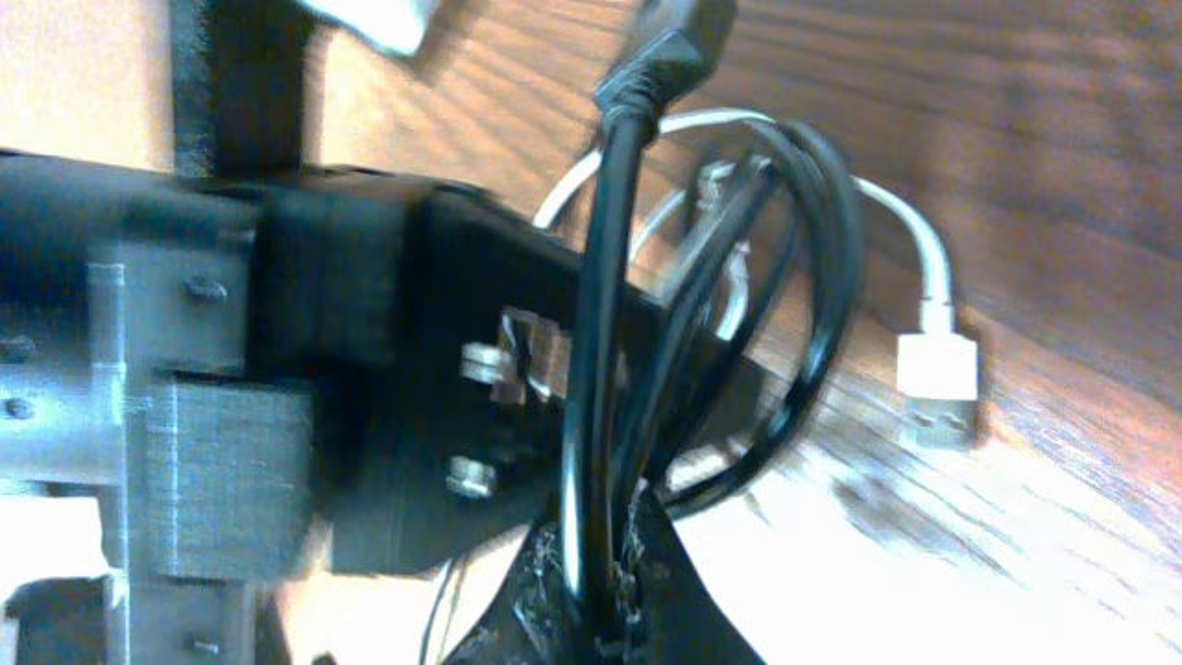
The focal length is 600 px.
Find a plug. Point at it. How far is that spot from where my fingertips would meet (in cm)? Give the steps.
Where the fingertips would meet: at (584, 549), depth ≈ 9.5 cm
Plug: at (937, 353), depth ≈ 14.2 cm
Forward = object depth − fingertip depth = 14.2 − 9.5 = 4.7 cm
Right of the fingertips ≈ 8.4 cm
Down from the fingertips ≈ -2.9 cm
Total distance = √(forward² + right² + down²) = √(4.7² + 8.4² + (-2.9)²) = 10.1 cm
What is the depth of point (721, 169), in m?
0.19
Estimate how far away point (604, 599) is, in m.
0.06
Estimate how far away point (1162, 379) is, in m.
0.11
